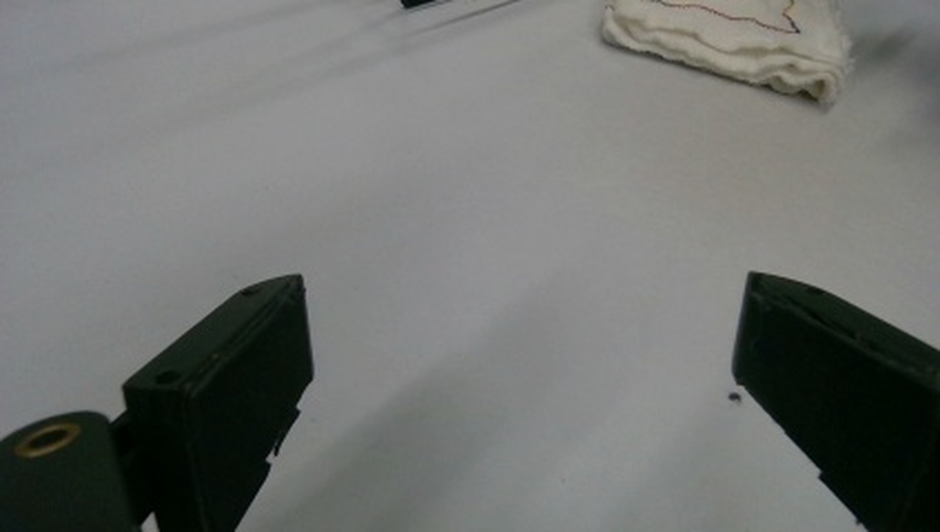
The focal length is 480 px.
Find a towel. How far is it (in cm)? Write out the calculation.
Pixel: (772, 43)
Opposite edges: (644, 52), (847, 52)
Span in the image = 847 - 644 = 203 px
Real span ≈ 12.0 cm
Distance from the camera = focal length · real span / span in the image = 480 · 12.0 / 203 = 28.4 cm
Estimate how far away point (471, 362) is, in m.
0.152
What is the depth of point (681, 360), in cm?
16.2
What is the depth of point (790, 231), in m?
0.204
